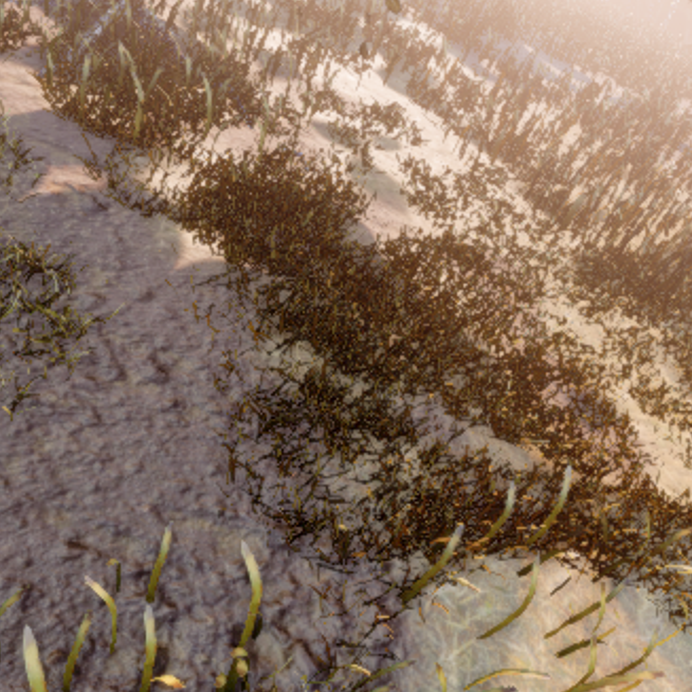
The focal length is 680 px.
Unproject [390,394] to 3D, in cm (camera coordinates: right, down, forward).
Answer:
(56, 60, 803)

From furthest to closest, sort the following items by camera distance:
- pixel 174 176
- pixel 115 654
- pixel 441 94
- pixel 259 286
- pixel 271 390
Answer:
pixel 441 94, pixel 174 176, pixel 259 286, pixel 271 390, pixel 115 654

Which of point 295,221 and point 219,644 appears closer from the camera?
point 219,644

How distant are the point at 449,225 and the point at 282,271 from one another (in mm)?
5070

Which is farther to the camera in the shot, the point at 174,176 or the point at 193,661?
the point at 174,176

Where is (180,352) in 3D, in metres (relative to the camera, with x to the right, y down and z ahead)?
(-1.86, 0.10, 8.04)

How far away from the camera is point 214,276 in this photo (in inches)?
369

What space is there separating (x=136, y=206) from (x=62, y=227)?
1.26 m

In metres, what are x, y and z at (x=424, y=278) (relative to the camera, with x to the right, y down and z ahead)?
(1.38, -1.12, 11.54)

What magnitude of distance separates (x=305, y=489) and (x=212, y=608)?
1.68 m

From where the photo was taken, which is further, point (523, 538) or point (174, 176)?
point (174, 176)

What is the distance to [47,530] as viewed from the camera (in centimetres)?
569

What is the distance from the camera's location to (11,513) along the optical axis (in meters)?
5.72

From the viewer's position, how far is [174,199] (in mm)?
10163

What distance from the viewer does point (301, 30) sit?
19.7 meters

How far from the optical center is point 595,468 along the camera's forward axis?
8.64 meters

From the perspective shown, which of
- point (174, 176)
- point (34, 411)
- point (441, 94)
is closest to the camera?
point (34, 411)

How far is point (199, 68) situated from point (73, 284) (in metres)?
7.33

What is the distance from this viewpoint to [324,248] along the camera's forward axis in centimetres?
1075

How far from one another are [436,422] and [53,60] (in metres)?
9.53

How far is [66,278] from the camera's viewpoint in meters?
8.46

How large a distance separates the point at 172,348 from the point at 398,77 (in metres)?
13.5

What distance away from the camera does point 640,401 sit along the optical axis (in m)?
11.1
